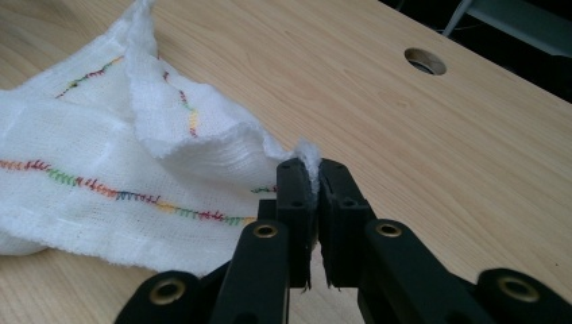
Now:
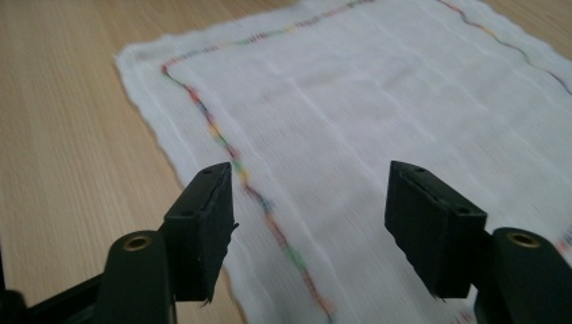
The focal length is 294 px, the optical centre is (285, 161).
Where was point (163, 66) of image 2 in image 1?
out of view
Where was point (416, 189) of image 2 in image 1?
on the gripper
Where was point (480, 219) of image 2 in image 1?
on the gripper
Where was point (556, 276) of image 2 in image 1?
on the gripper
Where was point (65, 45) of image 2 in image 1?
out of view
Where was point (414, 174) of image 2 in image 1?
on the gripper
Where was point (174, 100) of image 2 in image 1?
out of view
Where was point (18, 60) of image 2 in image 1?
out of view
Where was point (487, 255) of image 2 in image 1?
on the gripper
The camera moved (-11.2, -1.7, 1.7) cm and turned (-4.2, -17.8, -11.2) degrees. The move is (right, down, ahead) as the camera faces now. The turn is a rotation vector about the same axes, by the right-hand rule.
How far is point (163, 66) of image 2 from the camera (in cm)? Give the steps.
In image 1: out of view, so can't triangulate
Estimated depth ≈ 20.1 cm
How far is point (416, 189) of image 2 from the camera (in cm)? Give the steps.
In image 1: it moves with the camera, so can't triangulate
Estimated depth ≈ 8.0 cm
